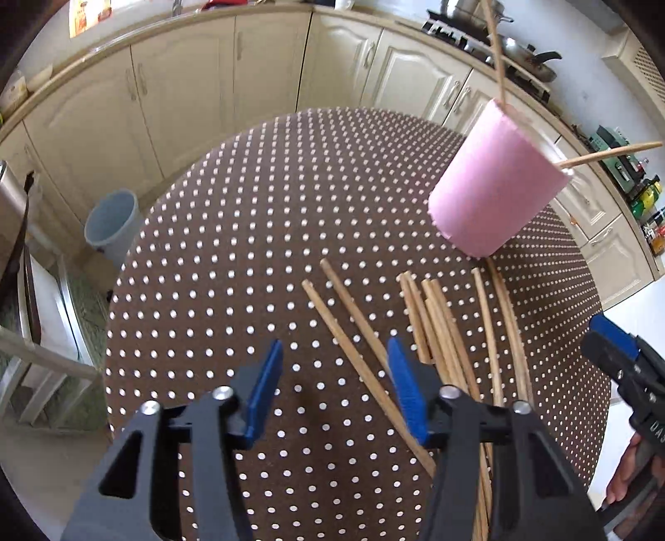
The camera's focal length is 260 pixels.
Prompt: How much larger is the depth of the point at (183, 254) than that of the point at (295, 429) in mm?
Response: Approx. 28 mm.

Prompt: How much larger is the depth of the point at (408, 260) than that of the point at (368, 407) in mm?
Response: Approx. 50 mm.

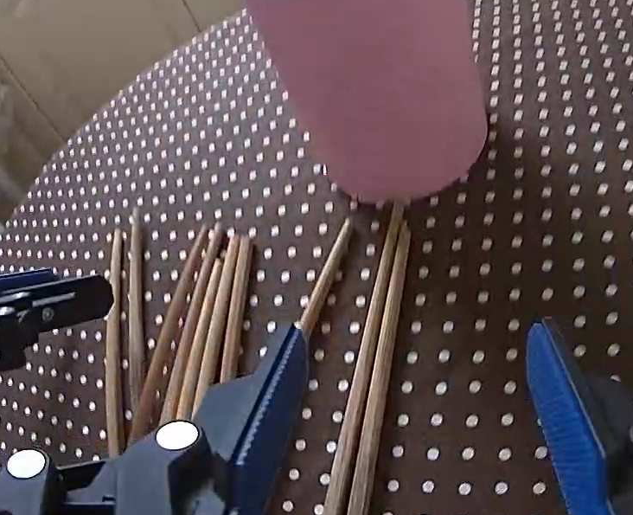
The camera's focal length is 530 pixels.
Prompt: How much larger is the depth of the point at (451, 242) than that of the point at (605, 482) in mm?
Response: Approx. 125 mm.

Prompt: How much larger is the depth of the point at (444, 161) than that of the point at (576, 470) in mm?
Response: Approx. 120 mm.

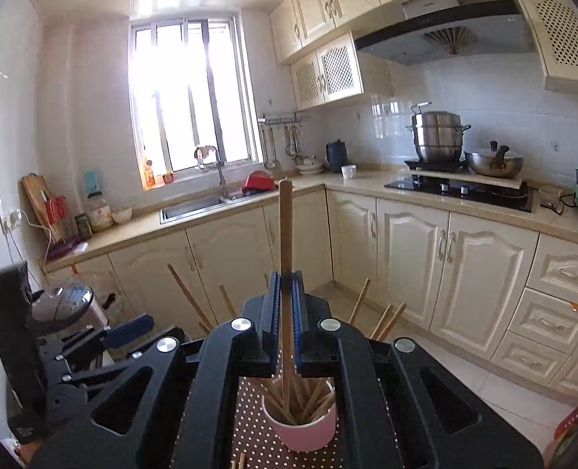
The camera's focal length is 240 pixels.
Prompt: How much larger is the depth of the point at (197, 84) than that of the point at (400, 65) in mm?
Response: Approx. 283 mm.

